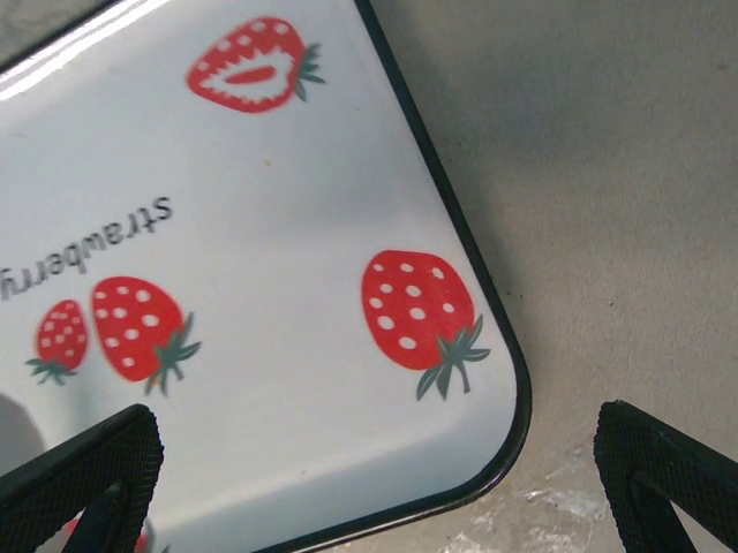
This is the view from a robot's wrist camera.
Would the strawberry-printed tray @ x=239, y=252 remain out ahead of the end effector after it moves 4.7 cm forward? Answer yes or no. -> yes
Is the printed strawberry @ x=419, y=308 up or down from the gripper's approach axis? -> down
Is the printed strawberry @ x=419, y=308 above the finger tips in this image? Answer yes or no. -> yes
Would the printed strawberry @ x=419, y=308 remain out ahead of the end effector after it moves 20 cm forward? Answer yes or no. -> no
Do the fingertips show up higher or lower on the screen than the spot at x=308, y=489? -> higher
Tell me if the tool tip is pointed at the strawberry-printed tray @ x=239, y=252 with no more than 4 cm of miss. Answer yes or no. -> no
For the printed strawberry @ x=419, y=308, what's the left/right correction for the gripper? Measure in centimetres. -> 1.8 right
